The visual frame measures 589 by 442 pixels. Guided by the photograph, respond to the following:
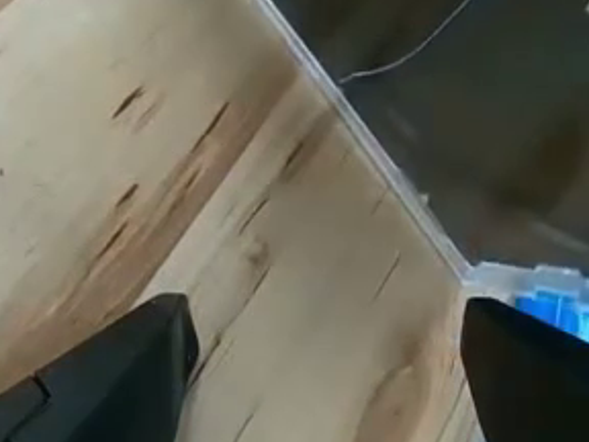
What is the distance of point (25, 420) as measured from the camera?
2.51 inches

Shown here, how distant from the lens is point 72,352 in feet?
0.261

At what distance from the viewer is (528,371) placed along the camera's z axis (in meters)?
0.086

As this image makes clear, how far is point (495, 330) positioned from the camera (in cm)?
9.4

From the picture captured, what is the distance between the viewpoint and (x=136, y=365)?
0.079 metres

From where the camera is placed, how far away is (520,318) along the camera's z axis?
96mm

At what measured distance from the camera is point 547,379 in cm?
8.2

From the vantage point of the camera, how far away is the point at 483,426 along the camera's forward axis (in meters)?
0.100

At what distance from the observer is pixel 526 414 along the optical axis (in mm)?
87
